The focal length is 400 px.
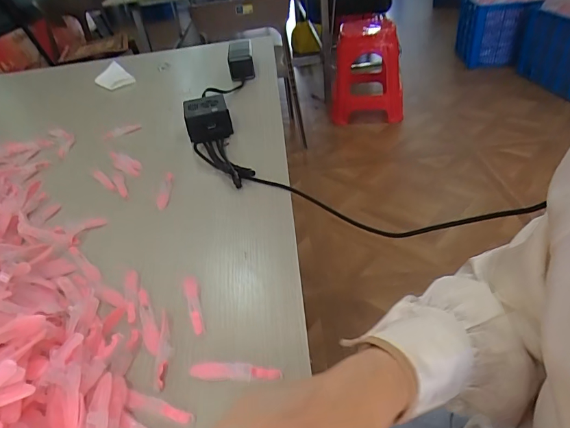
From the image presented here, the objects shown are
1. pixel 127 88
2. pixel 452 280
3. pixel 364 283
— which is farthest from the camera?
pixel 364 283

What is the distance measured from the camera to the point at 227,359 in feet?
1.122

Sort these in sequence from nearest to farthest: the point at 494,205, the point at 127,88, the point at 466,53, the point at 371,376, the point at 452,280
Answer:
the point at 371,376, the point at 452,280, the point at 127,88, the point at 494,205, the point at 466,53

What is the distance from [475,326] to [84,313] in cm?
34.5

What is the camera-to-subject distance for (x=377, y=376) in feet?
0.828

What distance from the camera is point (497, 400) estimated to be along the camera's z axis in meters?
0.319

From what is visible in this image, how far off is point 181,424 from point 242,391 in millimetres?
51

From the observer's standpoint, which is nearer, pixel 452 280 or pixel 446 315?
pixel 446 315

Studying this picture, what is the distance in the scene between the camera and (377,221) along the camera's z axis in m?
1.576

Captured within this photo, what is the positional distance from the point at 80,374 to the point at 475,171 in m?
1.703

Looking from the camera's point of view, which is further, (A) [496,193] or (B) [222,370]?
(A) [496,193]

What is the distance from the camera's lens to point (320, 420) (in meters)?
0.226

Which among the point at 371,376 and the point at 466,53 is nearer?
the point at 371,376

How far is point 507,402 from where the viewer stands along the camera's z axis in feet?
1.050

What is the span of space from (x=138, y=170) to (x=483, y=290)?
0.512m

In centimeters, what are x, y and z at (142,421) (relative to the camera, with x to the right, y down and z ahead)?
(-11.1, 16.1, 30.8)

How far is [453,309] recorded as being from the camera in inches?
12.87

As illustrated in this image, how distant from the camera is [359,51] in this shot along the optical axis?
210.4 centimetres

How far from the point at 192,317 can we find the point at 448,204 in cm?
146.6

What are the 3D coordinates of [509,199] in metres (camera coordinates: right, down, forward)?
(0.911, -0.057, 1.604)

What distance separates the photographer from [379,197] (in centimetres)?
166.7

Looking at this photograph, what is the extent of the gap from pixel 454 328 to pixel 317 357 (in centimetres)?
96.0

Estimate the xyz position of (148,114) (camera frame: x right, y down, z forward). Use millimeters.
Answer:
(-332, -242, 958)
